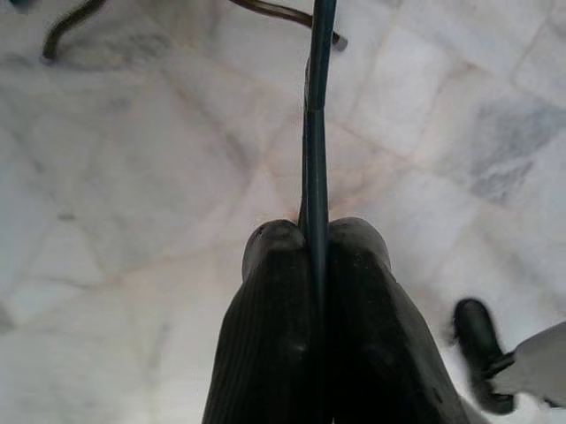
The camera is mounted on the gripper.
The estimated depth of the surface at (213, 140) from the camera is 74.1 cm.
Measured from the camera, the surface at (386, 282) is 6.4 cm away.
The distance of the surface at (26, 253) from the surface at (492, 385) is about 93.6 cm.
The additional distance from the camera to the surface at (5, 87), beyond the surface at (492, 385), is 27.8 cm.
Of the surface at (552, 148) and the surface at (494, 370), the one sitting further away is the surface at (552, 148).
Judging by eye, the surface at (26, 253) is 76.3 cm from the camera.
